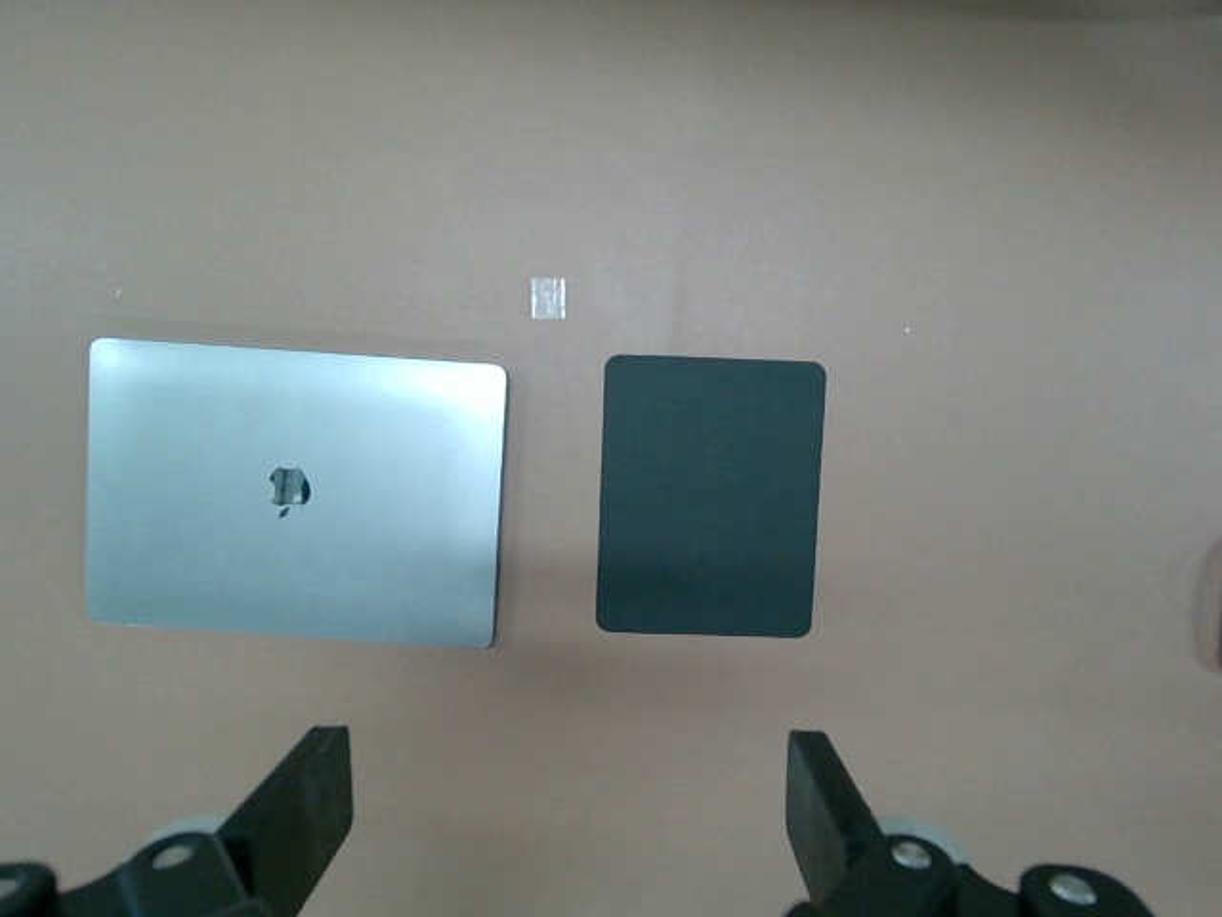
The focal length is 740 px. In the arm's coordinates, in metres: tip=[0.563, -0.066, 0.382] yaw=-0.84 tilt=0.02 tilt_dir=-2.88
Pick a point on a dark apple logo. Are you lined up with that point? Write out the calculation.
Dark apple logo: at (291, 482)
Going straight down, the gripper lands at: (607, 497)
Gap right in the image ~ -0.232 m
Gap up in the image ~ 0.018 m
Image right, in the arm's axes = (cos(yaw), sin(yaw)) = (cos(-0.84), sin(-0.84)) = (0.667, -0.745)
Image up, in the arm's axes = (-sin(yaw), cos(yaw)) = (0.745, 0.667)
Move = gap right * image right + gap up * image up = -0.232 * (0.667, -0.745) + 0.018 * (0.745, 0.667) = (-0.141, 0.185) m
New position = tip + move = (0.563, -0.066) + (-0.141, 0.185) = (0.422, 0.119) m
Distance to move = sqrt((-0.141)**2 + 0.185**2) = 0.233 m
Lined up (within 0.02 m)? 0.233 >= 0.02, so no
